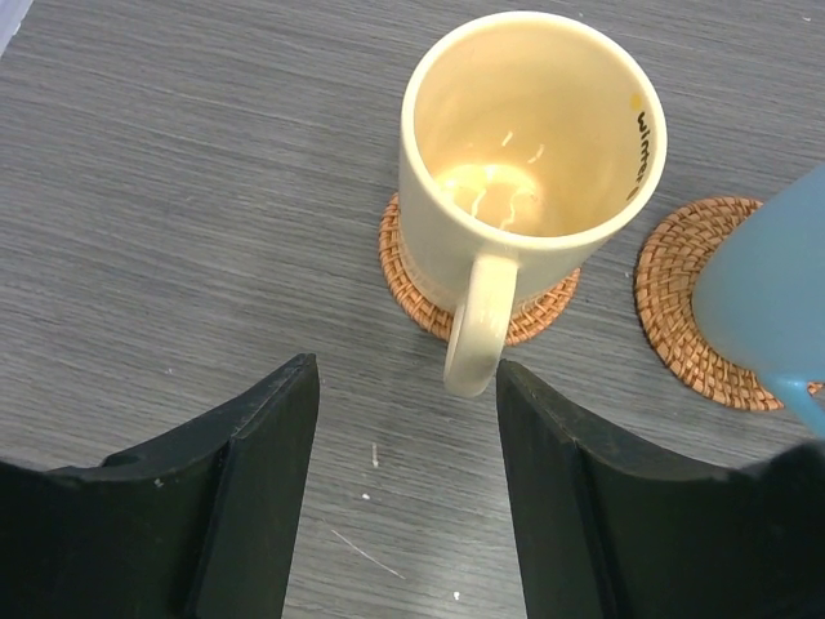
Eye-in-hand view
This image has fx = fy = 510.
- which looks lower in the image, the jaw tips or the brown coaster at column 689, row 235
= the jaw tips
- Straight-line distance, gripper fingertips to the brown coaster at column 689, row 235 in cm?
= 17.8
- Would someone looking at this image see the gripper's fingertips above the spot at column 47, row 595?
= yes
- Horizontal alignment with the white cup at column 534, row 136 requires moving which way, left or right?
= right
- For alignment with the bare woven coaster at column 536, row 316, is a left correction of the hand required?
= no
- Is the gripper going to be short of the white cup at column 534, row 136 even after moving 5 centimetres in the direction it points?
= yes
